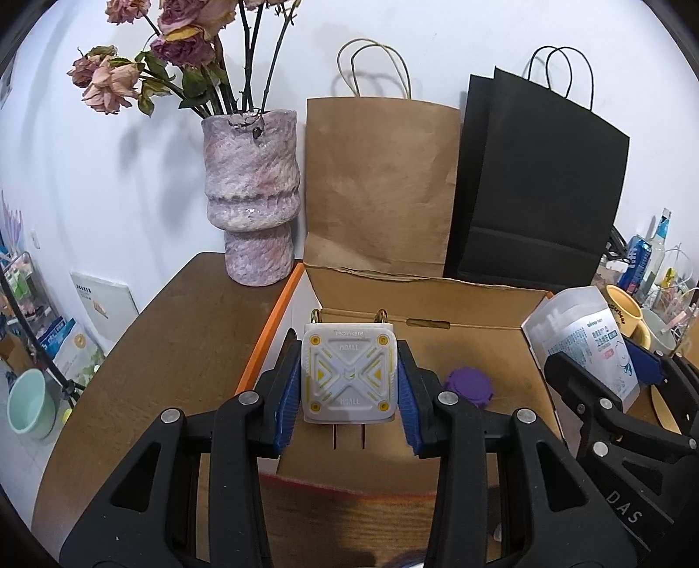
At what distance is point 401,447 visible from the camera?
0.193 metres

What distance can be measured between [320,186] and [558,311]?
31.6cm

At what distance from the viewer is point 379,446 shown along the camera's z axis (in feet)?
0.636

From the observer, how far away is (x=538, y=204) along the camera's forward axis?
26.4cm

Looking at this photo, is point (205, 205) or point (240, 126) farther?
point (205, 205)

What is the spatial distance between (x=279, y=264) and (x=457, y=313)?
251mm

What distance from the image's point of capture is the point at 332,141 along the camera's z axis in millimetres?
318

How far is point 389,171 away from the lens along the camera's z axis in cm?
31.5

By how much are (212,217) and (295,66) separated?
248 mm

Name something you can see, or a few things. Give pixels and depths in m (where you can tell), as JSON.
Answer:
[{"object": "cardboard box", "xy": [428, 302], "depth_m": 0.312}, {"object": "white wall", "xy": [88, 184]}]

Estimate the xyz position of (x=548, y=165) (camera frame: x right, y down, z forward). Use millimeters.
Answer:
(242, -134, 237)

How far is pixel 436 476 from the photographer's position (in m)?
0.168

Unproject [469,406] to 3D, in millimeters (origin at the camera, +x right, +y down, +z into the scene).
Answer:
(38, 40, 70)

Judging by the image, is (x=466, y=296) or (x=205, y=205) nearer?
(x=466, y=296)

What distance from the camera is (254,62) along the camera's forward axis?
290 millimetres

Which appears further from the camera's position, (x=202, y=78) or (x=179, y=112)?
(x=179, y=112)

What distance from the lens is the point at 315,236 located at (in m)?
0.390

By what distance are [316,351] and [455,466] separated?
0.226 feet
